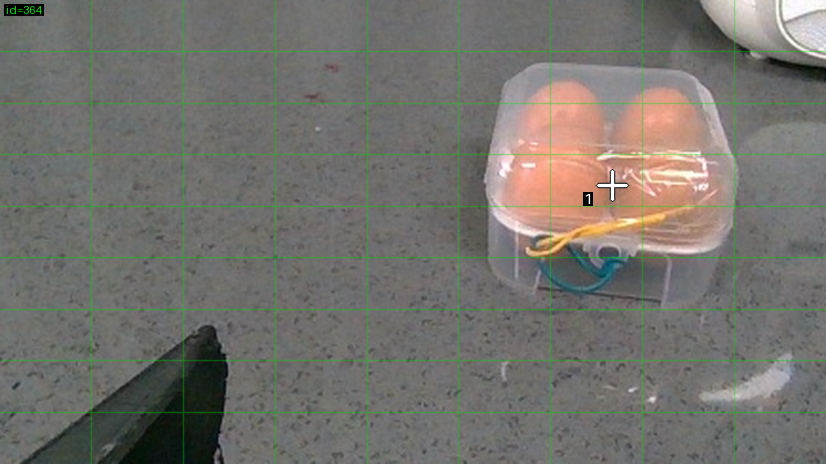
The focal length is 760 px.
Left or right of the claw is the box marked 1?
right

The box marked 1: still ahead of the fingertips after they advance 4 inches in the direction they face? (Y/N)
Y

